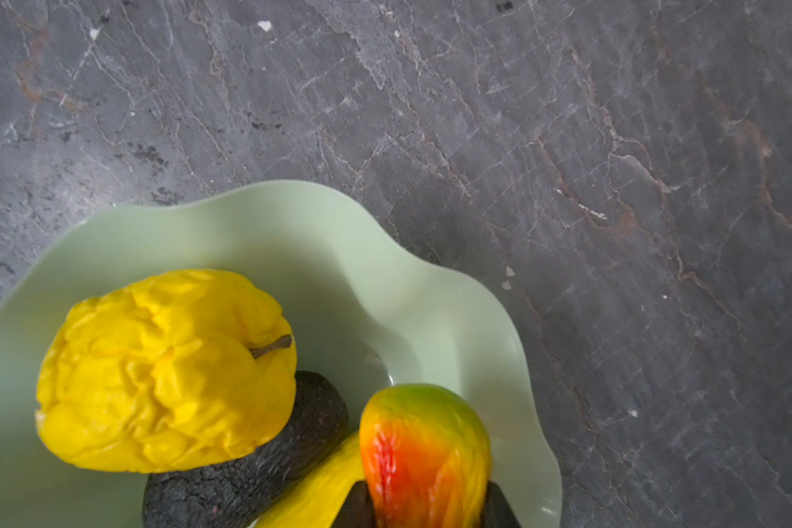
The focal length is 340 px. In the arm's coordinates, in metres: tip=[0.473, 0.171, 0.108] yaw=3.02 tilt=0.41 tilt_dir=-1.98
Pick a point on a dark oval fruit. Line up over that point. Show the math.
Dark oval fruit: pixel (230, 488)
Going straight down, the gripper lands at: (425, 496)
Gap right in the image ≈ -0.071 m
Gap up in the image ≈ -0.022 m, ignoring height (the point only appears above the landing spot because of the viewpoint)
Image right, in the arm's axes = (cos(yaw), sin(yaw)) = (cos(3.02), sin(3.02)) = (-0.993, 0.121)
Image up, in the arm's axes = (-sin(yaw), cos(yaw)) = (-0.121, -0.993)
Move = gap right × image right + gap up × image up = -0.071 × (-0.993, 0.121) + (-0.022) × (-0.121, -0.993) = (0.073, 0.013) m
Goal = tip + move = (0.473, 0.171) + (0.073, 0.013) = (0.546, 0.184) m
Distance to move = √(0.073² + 0.013²) = 0.074 m
Already lined up (within 0.02 m)? 0.074 ≥ 0.02, so no
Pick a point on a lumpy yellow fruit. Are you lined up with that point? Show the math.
Lumpy yellow fruit: pixel (162, 367)
Going straight down, the gripper lands at: (425, 496)
Gap right in the image ≈ -0.072 m
Gap up in the image ≈ 0.034 m
Image right, in the arm's axes = (cos(yaw), sin(yaw)) = (cos(3.02), sin(3.02)) = (-0.993, 0.121)
Image up, in the arm's axes = (-sin(yaw), cos(yaw)) = (-0.121, -0.993)
Move = gap right × image right + gap up × image up = -0.072 × (-0.993, 0.121) + 0.034 × (-0.121, -0.993) = (0.067, -0.042) m
Goal = tip + move = (0.473, 0.171) + (0.067, -0.042) = (0.540, 0.129) m
Distance to move = √(0.067² + (-0.042)²) = 0.079 m
Lined up (within 0.02 m)? 0.079 ≥ 0.02, so no
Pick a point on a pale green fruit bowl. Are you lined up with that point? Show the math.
Pale green fruit bowl: pixel (274, 207)
Going straight down, the gripper lands at: (425, 496)
Gap right in the image ≈ -0.048 m
Gap up in the image ≈ 0.078 m
Image right, in the arm's axes = (cos(yaw), sin(yaw)) = (cos(3.02), sin(3.02)) = (-0.993, 0.121)
Image up, in the arm's axes = (-sin(yaw), cos(yaw)) = (-0.121, -0.993)
Move = gap right × image right + gap up × image up = -0.048 × (-0.993, 0.121) + 0.078 × (-0.121, -0.993) = (0.038, -0.083) m
Goal = tip + move = (0.473, 0.171) + (0.038, -0.083) = (0.511, 0.088) m
Distance to move = √(0.038² + (-0.083)²) = 0.091 m
Lined up (within 0.02 m)? 0.091 ≥ 0.02, so no
